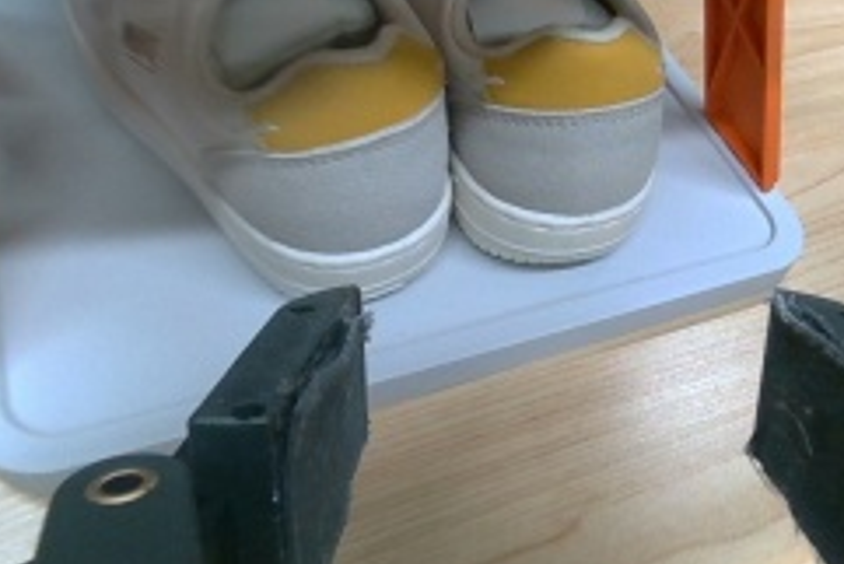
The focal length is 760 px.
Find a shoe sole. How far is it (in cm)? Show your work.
Location: (534, 239)
Opposite edges: (455, 208), (633, 227)
Size in pixels = √((633 - 455)² + (227 - 208)²) = 179 px
Real size ≈ 5.0 cm
Distance from the camera = focal length · real size / size in pixels = 760 · 5.0 / 179 = 21.2 cm
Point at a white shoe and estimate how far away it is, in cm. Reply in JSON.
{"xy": [257, 43], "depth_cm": 17.6}
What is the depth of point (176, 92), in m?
0.18
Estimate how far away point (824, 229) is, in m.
0.27
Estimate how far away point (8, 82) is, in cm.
23.6
